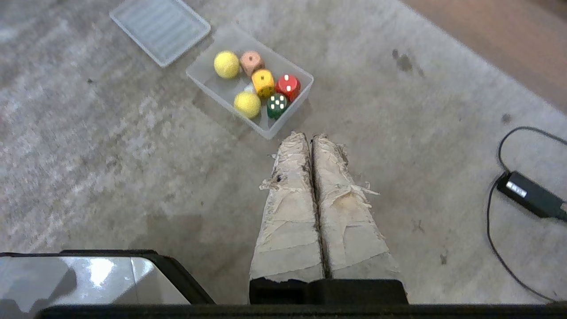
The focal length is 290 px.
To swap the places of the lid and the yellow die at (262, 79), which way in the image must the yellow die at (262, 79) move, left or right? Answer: left
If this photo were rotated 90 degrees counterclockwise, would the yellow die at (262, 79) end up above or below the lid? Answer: above
